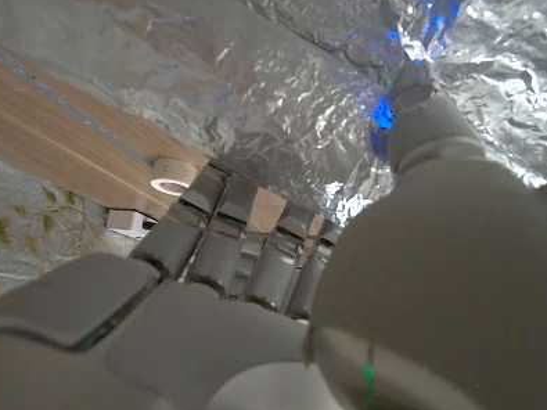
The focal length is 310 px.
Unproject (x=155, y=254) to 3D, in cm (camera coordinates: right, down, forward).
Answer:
(-3.7, 1.5, 9.6)

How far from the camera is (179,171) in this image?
1.407 feet

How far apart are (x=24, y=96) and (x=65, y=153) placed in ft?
0.463

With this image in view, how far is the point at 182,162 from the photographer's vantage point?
17.01 inches

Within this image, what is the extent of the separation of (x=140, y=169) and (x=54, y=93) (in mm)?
173

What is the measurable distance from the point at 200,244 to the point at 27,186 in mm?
596

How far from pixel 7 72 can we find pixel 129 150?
0.145 meters

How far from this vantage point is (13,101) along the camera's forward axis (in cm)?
33.4

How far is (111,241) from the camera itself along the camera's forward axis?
2.375ft

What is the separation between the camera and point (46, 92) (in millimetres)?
313

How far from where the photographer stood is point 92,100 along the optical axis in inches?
12.44

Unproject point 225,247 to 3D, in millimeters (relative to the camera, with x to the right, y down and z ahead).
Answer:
(-18, 15, 112)

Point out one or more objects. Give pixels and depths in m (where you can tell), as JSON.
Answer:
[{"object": "foil", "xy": [519, 56]}, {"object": "pale tape roll", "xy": [166, 180], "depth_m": 0.424}]

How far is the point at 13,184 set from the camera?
51.8cm

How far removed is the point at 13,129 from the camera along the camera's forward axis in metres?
0.395
